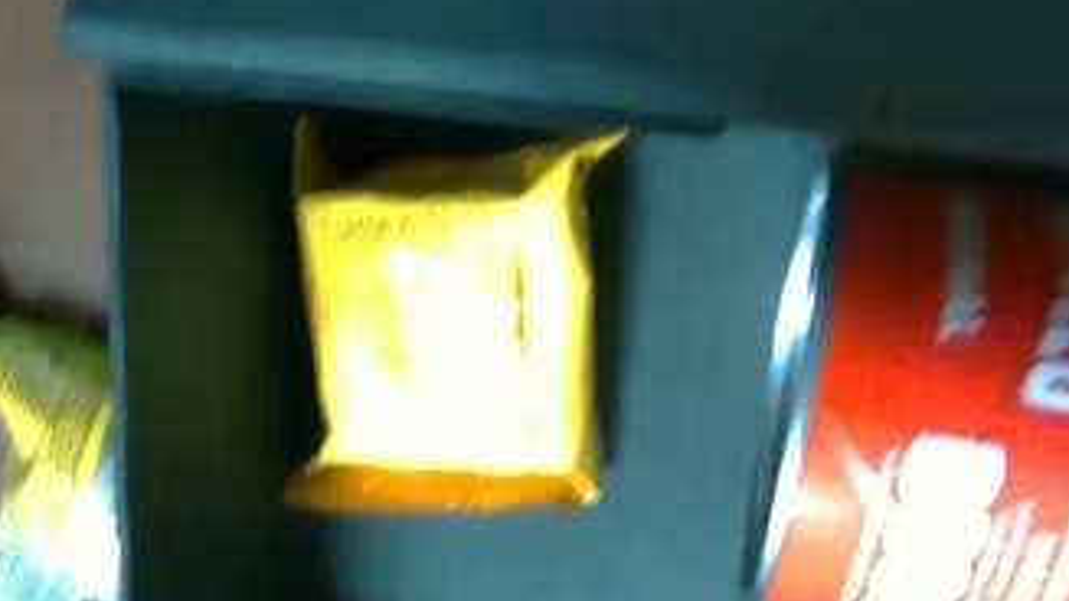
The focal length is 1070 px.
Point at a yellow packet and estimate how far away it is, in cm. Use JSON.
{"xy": [446, 243], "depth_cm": 17.4}
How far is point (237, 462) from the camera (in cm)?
18.5
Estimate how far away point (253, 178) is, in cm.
17.2
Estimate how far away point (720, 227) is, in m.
0.192
